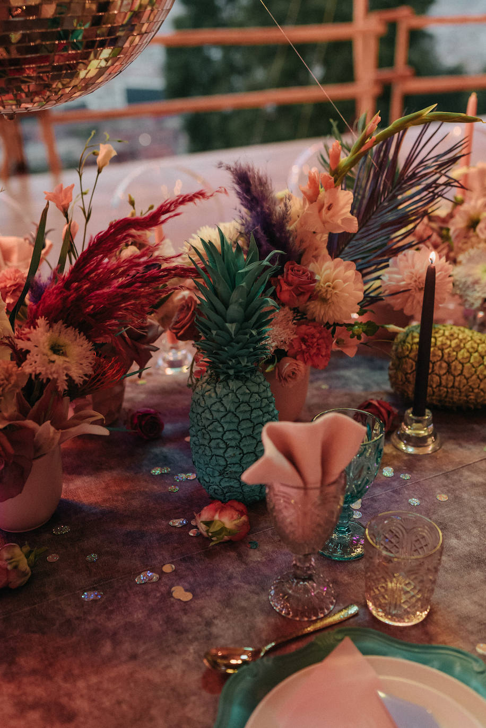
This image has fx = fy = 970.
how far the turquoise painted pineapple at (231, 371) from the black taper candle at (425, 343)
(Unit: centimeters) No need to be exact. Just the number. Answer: 26
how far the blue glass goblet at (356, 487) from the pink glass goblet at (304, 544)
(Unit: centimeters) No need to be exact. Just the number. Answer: 11
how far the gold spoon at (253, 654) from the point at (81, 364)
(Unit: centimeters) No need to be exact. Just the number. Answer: 34
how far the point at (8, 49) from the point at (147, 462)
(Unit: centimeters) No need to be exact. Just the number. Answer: 56
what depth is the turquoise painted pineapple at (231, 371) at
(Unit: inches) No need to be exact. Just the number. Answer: 43
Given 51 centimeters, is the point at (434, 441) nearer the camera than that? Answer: no
